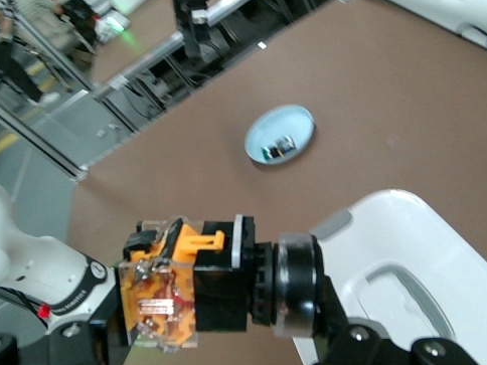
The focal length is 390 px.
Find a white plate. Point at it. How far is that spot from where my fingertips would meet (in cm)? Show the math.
Where the fingertips would meet: pixel (229, 293), depth ≈ 16.4 cm
White plate: pixel (289, 120), depth ≈ 99.7 cm
Ahead = object depth − fingertip depth = 99.7 − 16.4 = 83.3 cm
Right of the fingertips ≈ 9.8 cm
Down from the fingertips ≈ -14.0 cm
Straight-line distance = √(ahead² + right² + down²) = √(83.3² + 9.8² + (-14.0)²) = 85.0 cm
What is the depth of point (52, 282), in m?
0.72
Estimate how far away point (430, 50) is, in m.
0.93
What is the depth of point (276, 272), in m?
0.13
